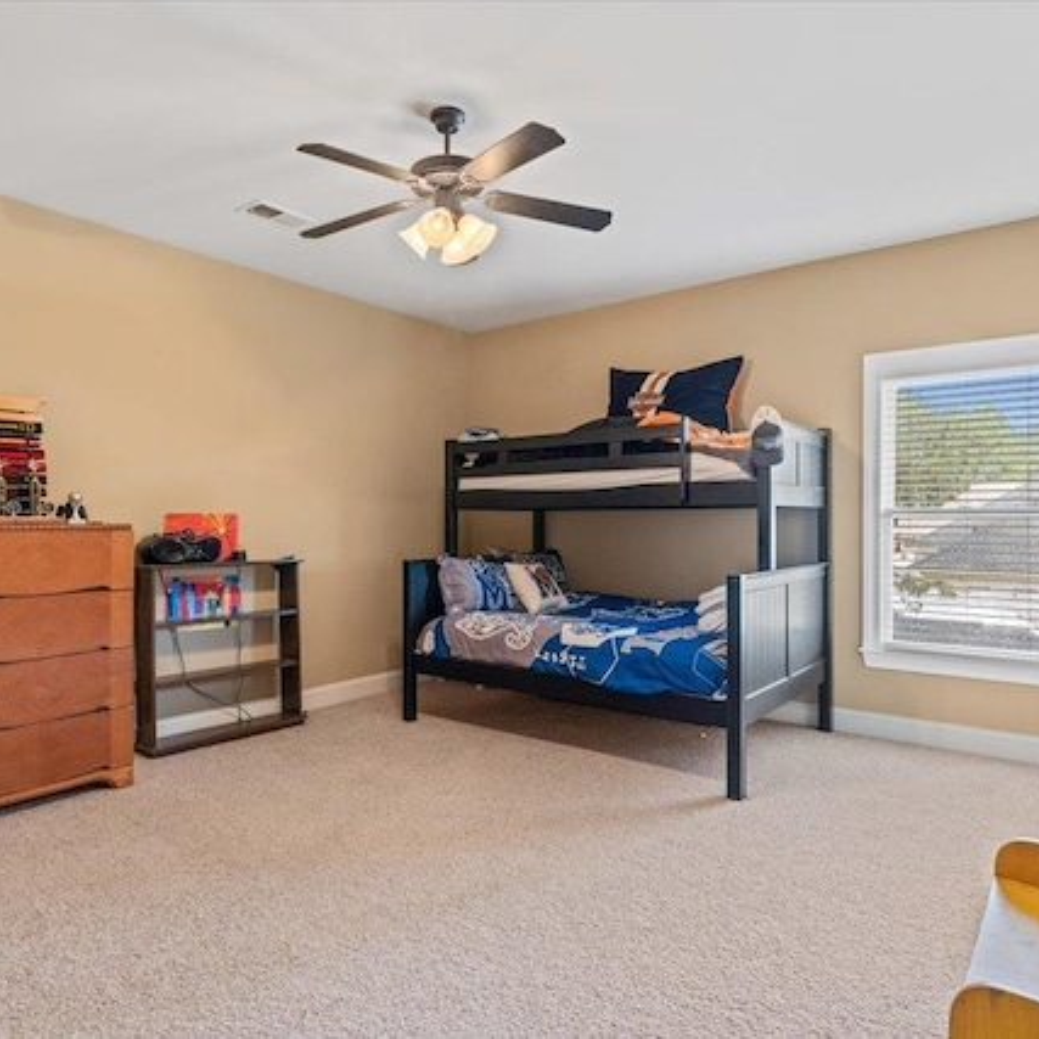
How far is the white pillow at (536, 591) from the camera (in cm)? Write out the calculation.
Opposite edges: (511, 561), (546, 611)
Real size ≈ 33.1 cm
Apparent size = √((546 - 511)² + (611 - 561)²) = 61 px
Focal length ≈ 800 px
Depth = focal length · real size / apparent size = 800 · 33.1 / 61 = 434.1 cm
